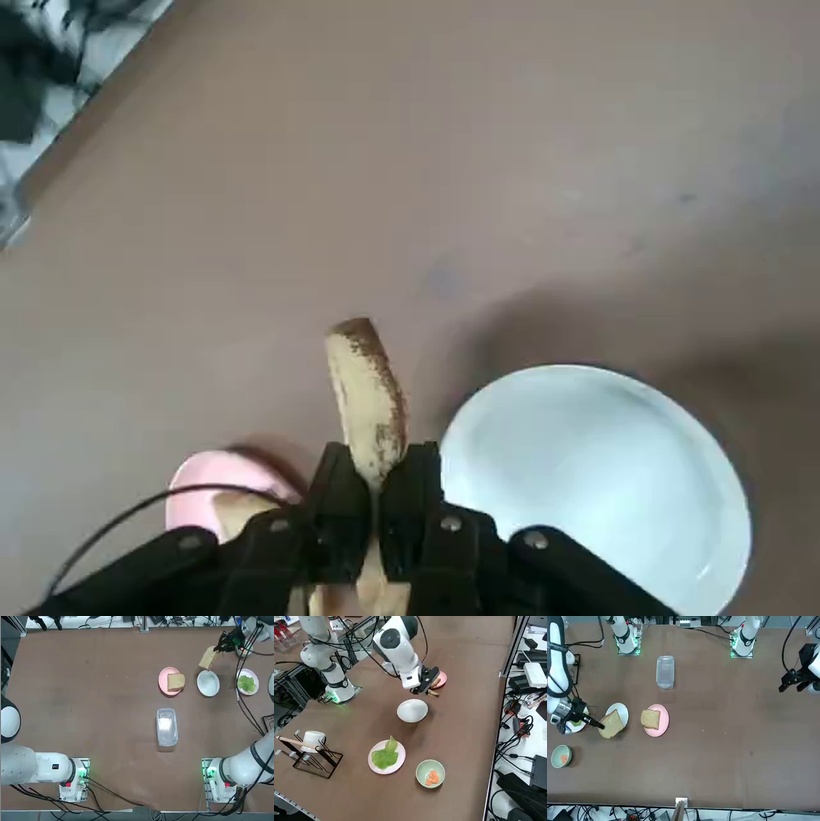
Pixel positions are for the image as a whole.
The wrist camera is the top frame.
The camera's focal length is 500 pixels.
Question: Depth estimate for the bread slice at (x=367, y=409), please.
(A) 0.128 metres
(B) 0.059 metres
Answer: A

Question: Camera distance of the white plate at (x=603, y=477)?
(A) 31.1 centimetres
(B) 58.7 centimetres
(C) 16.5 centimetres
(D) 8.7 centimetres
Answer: A

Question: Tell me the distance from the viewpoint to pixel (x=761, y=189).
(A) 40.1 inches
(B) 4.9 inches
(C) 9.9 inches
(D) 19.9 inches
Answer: C

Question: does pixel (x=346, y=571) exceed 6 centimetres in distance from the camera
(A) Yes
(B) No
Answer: A

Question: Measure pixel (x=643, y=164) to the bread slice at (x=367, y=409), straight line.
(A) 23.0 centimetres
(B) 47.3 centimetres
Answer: A

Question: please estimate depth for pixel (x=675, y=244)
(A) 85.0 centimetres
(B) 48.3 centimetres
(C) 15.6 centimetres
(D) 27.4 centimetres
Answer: D

